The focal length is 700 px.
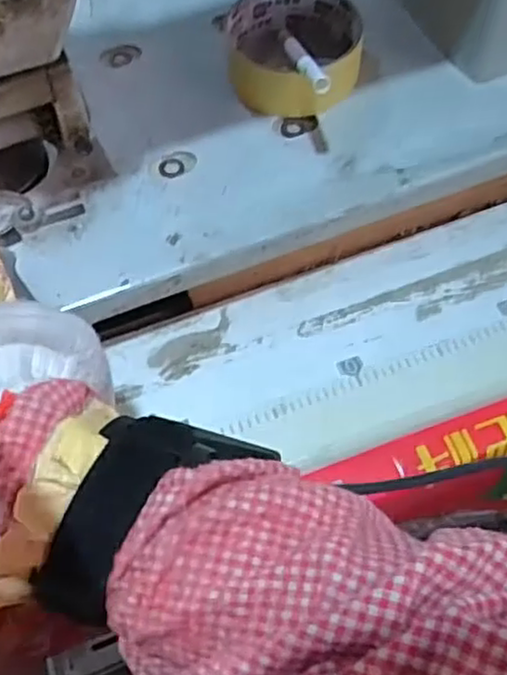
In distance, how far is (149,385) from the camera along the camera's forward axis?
386 millimetres

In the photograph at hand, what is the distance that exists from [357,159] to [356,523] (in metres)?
0.24

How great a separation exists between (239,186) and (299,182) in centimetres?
3.3

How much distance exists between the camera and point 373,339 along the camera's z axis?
400mm

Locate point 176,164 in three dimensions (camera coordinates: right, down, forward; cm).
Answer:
(-4.4, -9.8, 40.1)

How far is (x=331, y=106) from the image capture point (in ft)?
1.36

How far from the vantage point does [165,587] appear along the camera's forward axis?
0.20 m

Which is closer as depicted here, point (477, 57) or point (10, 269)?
point (10, 269)

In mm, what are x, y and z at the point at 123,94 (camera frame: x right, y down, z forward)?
(-79, -147, 430)

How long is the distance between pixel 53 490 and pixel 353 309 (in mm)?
240

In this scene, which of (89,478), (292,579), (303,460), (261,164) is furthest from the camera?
(261,164)

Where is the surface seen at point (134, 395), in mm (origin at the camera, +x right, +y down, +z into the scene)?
(-66, 32, 382)

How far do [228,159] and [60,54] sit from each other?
110mm

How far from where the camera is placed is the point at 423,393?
37.9 centimetres

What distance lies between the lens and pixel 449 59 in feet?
1.43

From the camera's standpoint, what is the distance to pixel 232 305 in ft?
1.36

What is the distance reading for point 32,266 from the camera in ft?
1.20

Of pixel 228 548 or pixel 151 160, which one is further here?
pixel 151 160

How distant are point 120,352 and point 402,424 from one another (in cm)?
16.2

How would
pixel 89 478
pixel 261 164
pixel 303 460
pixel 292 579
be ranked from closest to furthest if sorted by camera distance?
pixel 292 579 → pixel 89 478 → pixel 303 460 → pixel 261 164

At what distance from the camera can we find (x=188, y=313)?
41.4 centimetres
